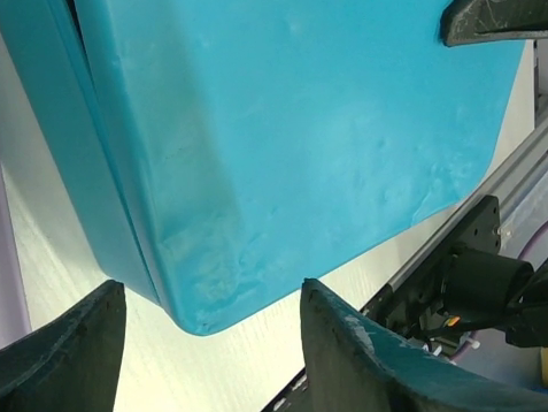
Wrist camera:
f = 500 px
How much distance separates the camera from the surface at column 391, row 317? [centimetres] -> 41 centimetres from the camera.
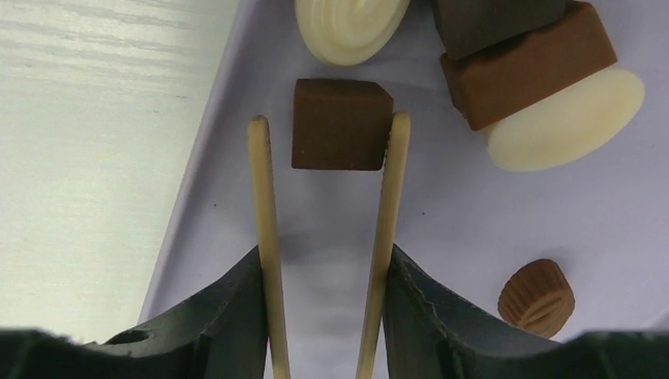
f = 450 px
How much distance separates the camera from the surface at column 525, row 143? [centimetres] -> 12 centimetres from the camera.
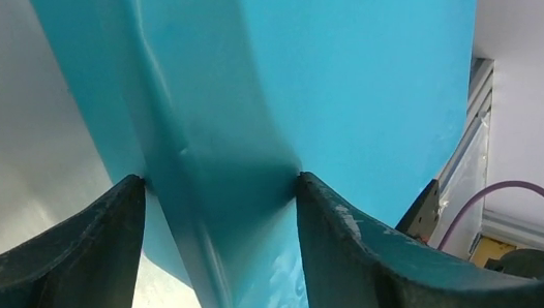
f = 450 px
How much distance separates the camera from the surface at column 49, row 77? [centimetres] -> 13 centimetres from the camera.
